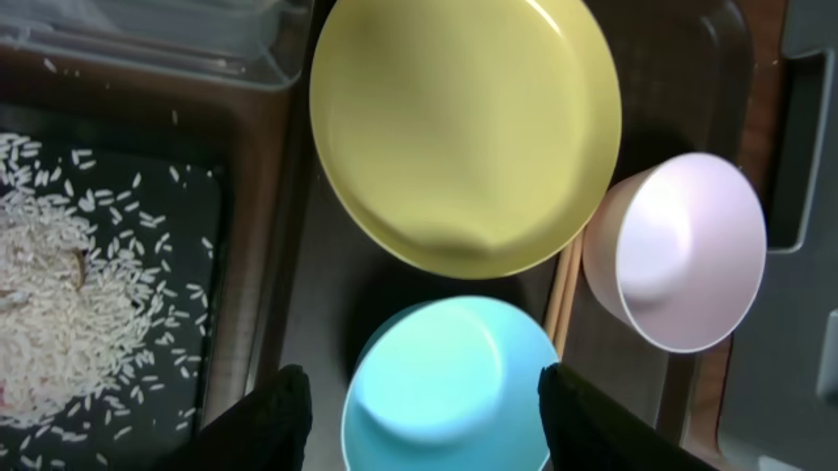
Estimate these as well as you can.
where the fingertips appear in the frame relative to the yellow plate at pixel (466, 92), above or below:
below
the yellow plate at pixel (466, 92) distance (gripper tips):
20 cm
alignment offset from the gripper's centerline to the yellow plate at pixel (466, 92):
right: 3 cm, up: 4 cm
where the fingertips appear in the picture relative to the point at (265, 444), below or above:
above
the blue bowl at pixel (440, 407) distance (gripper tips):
18 cm
